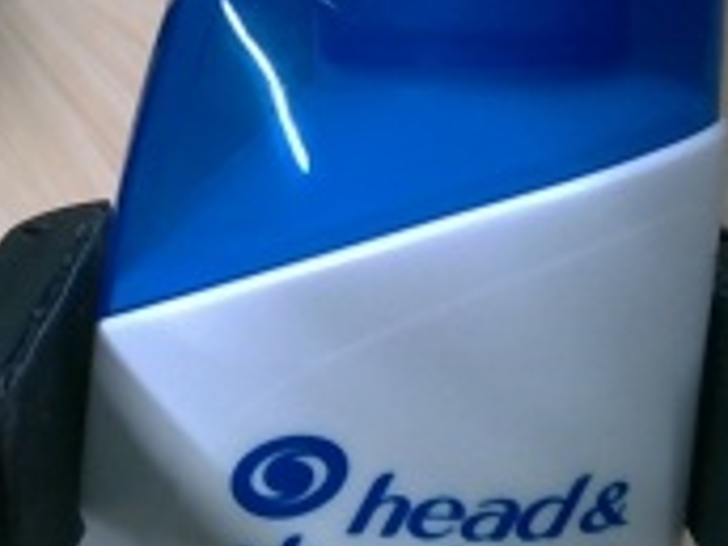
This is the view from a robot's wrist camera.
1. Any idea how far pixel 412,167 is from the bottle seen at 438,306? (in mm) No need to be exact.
11
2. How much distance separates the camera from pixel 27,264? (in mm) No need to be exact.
81
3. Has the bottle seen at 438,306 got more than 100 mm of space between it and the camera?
Nope
